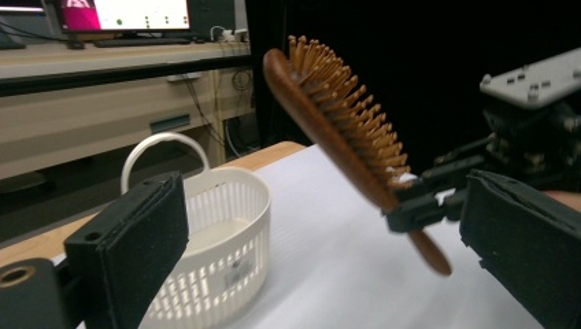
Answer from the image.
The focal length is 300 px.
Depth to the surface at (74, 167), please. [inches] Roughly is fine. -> Approximately 71 in
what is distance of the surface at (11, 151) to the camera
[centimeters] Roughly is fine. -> Approximately 109 cm
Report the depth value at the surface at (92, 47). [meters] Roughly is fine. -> Approximately 1.32 m
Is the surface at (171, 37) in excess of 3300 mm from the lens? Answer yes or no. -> No
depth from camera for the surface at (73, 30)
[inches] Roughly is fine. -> Approximately 54 in
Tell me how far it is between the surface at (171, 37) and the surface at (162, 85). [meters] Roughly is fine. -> Approximately 0.37 m
